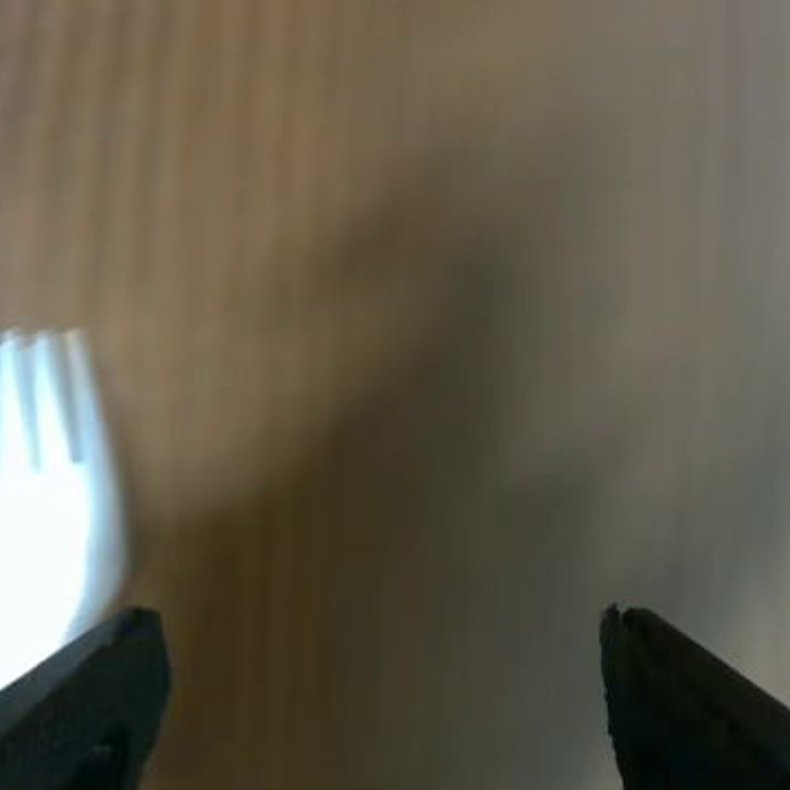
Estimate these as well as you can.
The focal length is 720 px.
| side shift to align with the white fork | 6.4 cm left |
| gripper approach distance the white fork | 3.0 cm |
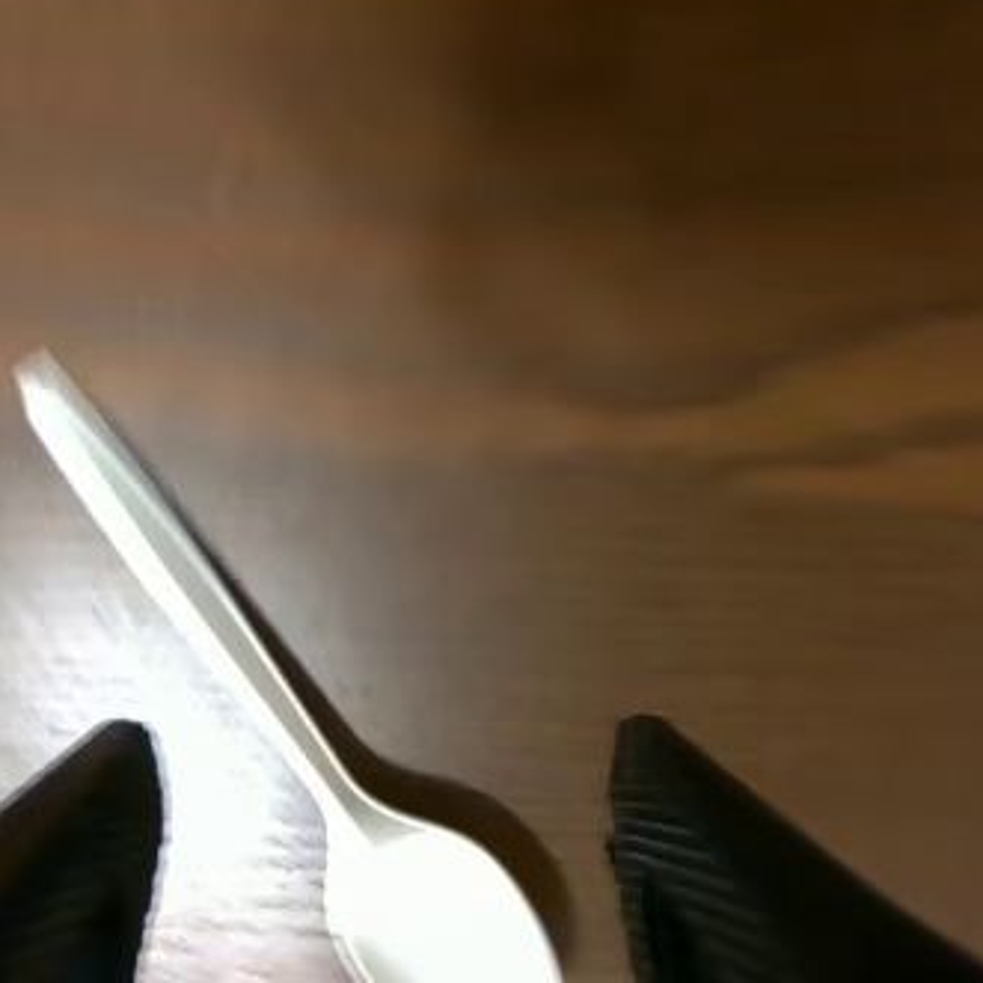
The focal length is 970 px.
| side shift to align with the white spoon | 1.3 cm right |
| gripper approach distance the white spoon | 6.9 cm |
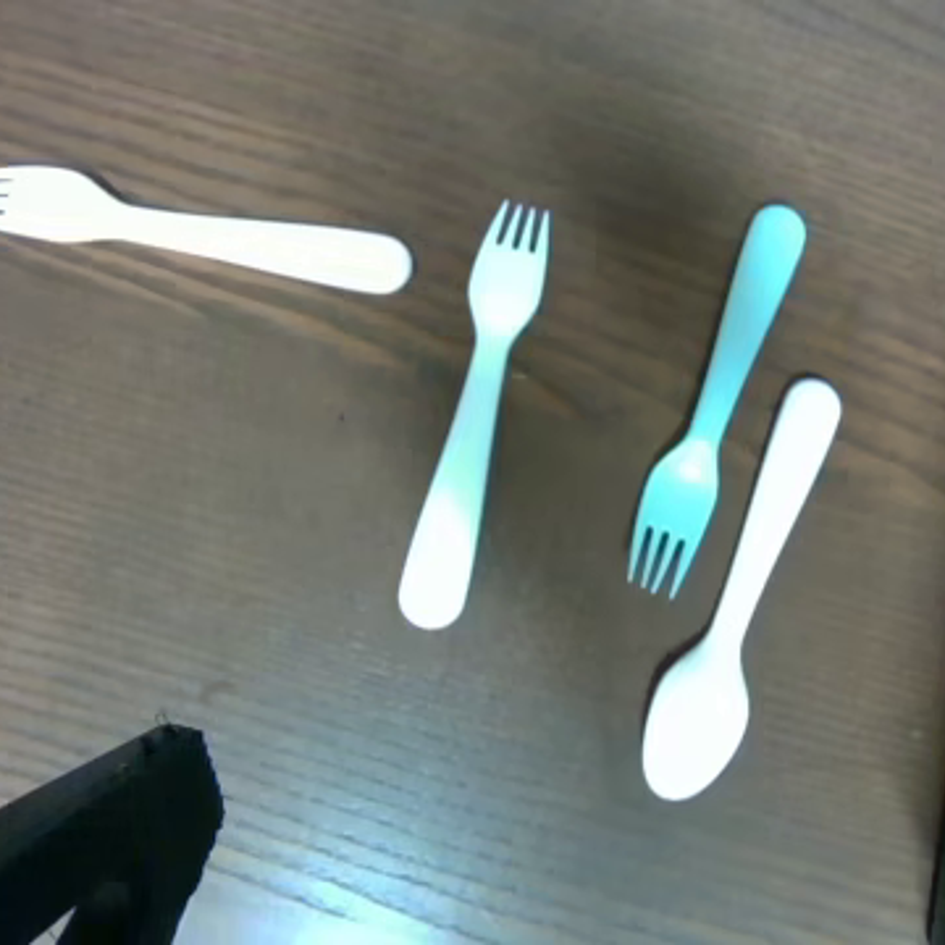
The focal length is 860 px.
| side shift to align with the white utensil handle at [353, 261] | 9.0 cm left |
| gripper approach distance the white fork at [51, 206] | 23.7 cm |
